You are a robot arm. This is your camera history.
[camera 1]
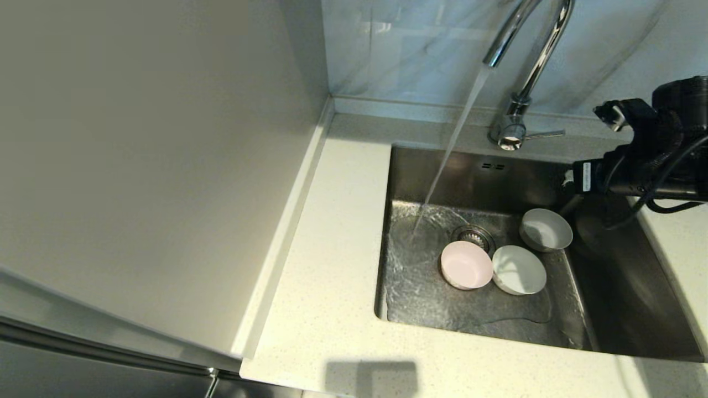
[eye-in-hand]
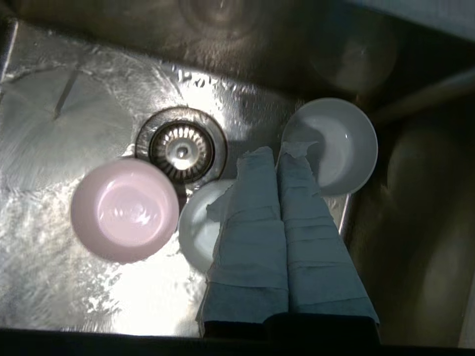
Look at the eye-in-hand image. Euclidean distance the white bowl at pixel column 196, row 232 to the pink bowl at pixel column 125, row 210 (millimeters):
94
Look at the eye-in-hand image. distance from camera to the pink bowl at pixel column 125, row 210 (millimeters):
405
